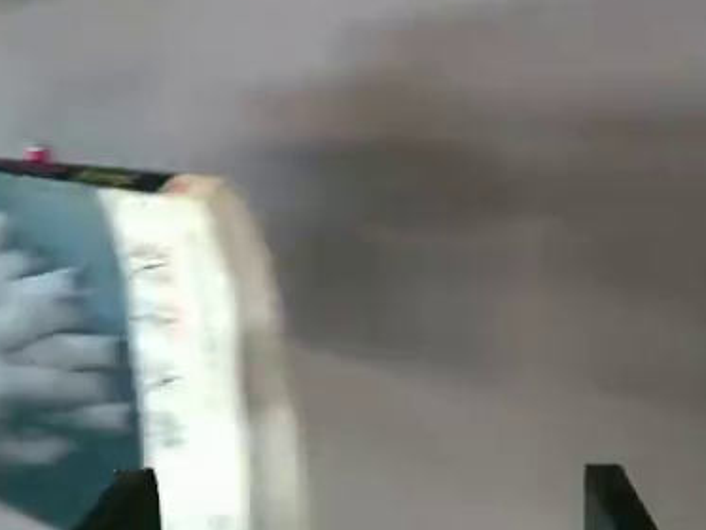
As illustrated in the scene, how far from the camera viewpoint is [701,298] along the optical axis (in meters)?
0.444

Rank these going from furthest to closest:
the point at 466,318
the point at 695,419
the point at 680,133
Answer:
the point at 466,318, the point at 695,419, the point at 680,133

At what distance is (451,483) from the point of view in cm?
62.7

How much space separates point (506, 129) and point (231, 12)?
285 millimetres

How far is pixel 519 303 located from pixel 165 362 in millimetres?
294

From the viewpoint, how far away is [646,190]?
0.447m

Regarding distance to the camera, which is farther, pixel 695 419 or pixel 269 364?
pixel 695 419

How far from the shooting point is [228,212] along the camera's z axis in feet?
0.954

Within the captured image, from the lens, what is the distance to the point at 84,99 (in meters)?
0.821

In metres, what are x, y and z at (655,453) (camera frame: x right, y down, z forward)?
(0.208, 0.130, 0.495)

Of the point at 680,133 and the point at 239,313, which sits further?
the point at 680,133

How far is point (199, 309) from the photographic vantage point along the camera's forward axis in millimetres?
296

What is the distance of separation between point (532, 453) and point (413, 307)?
0.479ft

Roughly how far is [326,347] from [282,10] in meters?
0.298

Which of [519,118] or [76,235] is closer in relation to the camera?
[76,235]

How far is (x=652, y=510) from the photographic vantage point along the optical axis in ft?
1.668

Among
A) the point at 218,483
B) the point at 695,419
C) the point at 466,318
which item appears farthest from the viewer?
the point at 466,318

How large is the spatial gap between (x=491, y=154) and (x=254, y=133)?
243mm

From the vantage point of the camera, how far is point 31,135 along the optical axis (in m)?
0.918

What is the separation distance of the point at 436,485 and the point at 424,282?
18.4 centimetres

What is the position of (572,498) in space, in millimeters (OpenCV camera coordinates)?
(166, 176, 550)

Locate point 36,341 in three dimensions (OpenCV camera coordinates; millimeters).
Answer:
(-154, 37, 375)

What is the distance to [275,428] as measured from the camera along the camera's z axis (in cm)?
31.5
